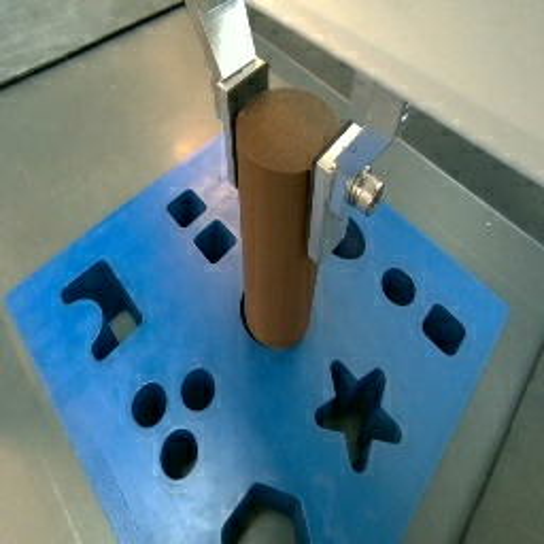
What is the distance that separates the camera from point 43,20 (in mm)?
395

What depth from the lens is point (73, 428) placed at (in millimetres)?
169

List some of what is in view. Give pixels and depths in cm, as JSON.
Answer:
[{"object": "star", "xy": [355, 409], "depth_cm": 22.6}, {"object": "arch", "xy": [109, 290], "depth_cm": 23.6}]

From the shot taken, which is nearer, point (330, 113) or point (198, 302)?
point (330, 113)

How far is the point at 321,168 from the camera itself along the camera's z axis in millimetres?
108

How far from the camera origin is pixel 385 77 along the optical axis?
3.11 inches

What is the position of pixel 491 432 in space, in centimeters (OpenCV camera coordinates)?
(15.6, 8.3, 22.6)

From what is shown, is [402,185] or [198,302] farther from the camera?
[402,185]

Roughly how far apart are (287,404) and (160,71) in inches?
14.17

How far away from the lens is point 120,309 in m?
0.253

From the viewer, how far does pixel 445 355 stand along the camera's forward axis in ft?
0.641

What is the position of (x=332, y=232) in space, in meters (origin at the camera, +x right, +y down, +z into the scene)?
(0.025, -0.011, 0.125)

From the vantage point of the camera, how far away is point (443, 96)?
72 millimetres

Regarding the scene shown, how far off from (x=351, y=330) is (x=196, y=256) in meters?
0.106

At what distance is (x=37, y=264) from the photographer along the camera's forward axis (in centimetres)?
27.4

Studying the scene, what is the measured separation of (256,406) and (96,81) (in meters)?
0.369

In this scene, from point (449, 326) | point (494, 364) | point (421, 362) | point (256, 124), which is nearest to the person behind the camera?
point (256, 124)

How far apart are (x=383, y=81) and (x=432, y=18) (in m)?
0.014
